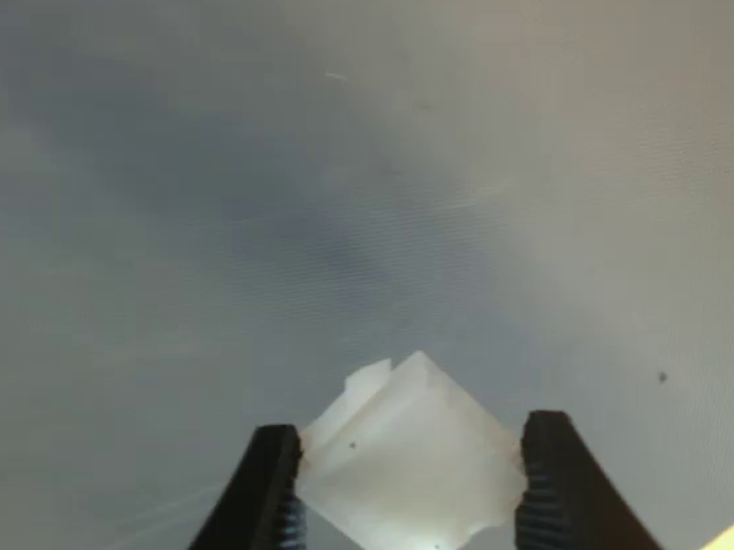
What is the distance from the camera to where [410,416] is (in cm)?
11.6

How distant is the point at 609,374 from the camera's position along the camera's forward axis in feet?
0.593

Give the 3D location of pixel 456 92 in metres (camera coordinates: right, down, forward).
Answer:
(0.017, -0.035, 0.153)

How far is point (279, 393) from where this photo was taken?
0.180m

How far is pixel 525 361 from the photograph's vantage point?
0.586 ft

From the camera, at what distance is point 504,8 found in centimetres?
14.7

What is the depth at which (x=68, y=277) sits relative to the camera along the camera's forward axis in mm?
167

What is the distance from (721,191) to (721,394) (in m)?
0.049

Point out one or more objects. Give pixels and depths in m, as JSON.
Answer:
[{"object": "white terminal", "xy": [410, 480], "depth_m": 0.117}]

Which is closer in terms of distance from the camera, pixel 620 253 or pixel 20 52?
pixel 20 52

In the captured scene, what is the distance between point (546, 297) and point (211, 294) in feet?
0.233

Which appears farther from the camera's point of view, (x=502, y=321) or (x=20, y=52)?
(x=502, y=321)

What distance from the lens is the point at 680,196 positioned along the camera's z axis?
0.163 metres

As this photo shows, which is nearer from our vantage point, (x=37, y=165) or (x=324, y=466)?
(x=324, y=466)

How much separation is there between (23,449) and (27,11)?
0.315 feet

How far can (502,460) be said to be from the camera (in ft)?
0.382

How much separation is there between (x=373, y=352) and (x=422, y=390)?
2.39 inches

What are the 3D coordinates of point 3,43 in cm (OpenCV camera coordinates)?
(-6.6, -4.2, 14.7)
